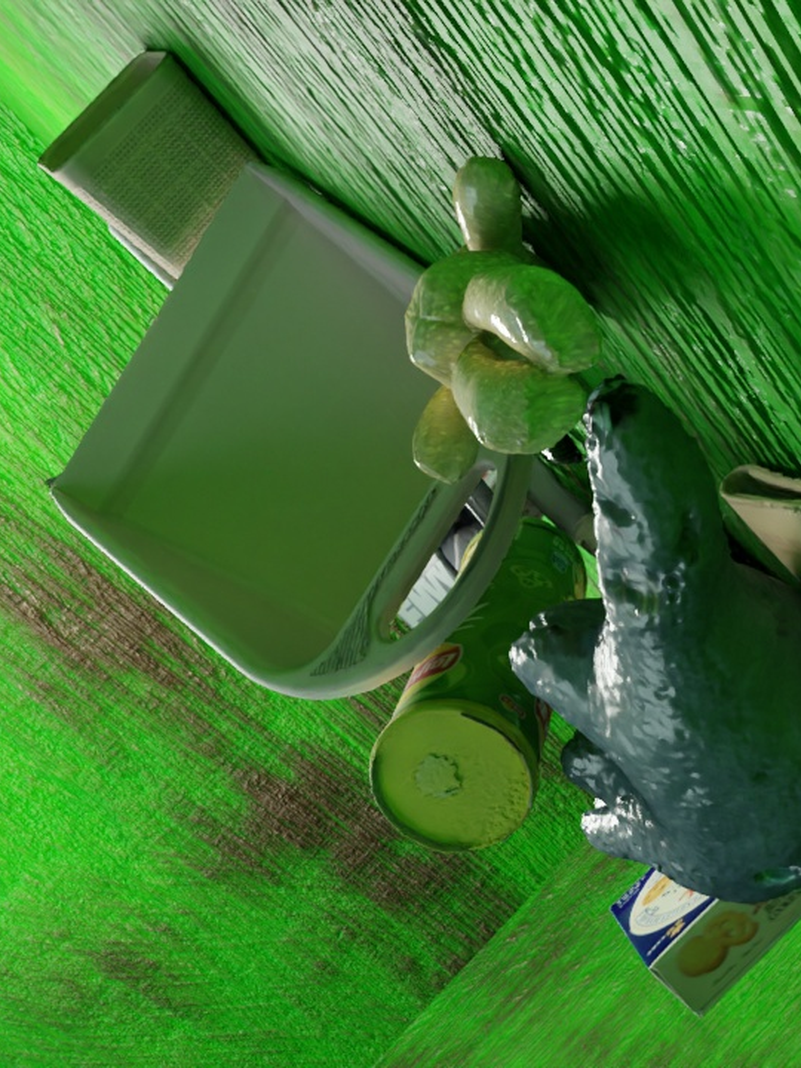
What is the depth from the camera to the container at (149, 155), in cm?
77.4
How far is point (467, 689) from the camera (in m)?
0.625
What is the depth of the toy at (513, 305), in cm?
43.1
